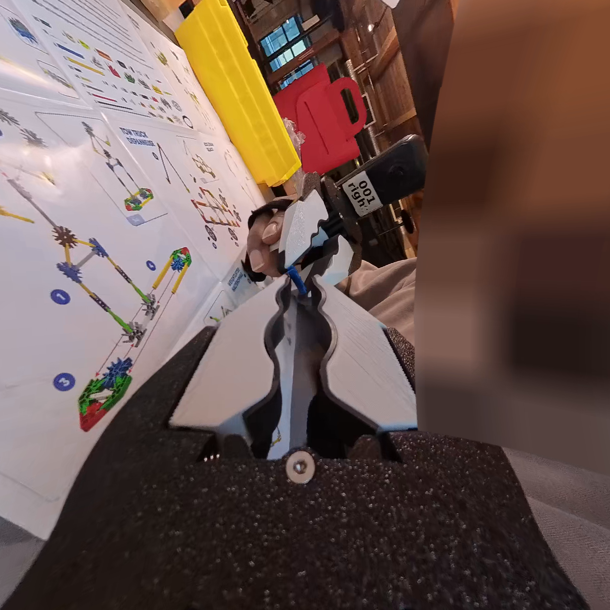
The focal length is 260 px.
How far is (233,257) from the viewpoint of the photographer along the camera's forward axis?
291 millimetres

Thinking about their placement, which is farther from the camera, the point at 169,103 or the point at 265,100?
the point at 265,100

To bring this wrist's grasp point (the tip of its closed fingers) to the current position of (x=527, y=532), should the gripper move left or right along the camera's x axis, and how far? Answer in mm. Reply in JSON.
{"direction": "right", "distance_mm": 41}

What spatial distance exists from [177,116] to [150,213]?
20.4cm

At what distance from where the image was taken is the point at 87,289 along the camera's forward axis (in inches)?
4.77

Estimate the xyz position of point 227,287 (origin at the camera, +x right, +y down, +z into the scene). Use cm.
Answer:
(-7.6, -1.7, 25.2)

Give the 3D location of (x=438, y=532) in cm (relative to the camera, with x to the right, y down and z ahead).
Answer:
(2.3, 3.9, 4.4)

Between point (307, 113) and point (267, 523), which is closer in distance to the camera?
point (267, 523)

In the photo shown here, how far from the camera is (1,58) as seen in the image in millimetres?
128

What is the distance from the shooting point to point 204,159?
336 millimetres

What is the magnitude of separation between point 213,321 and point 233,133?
0.458 meters

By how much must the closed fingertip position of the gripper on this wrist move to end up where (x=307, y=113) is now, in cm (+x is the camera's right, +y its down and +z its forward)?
(0.9, -70.1, 80.5)

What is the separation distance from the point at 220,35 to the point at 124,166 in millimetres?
436

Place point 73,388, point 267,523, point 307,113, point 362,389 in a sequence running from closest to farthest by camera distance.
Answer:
point 267,523 → point 362,389 → point 73,388 → point 307,113

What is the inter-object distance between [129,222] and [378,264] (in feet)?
9.903

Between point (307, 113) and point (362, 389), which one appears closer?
point (362, 389)

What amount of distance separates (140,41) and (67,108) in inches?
9.46

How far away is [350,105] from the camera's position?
0.952 meters

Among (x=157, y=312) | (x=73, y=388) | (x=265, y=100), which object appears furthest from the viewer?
(x=265, y=100)

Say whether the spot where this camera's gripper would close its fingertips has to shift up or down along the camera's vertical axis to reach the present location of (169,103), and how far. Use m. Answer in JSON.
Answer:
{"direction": "up", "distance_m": 0.223}

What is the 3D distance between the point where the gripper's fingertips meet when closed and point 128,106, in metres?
0.228

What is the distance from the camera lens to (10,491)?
7.5 centimetres

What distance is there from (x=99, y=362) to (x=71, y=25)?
0.262 metres

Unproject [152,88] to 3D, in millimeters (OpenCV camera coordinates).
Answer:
(-164, -233, 276)

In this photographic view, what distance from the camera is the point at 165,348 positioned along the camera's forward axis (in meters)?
0.149

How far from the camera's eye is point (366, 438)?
0.061 meters

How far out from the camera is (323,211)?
0.706 feet
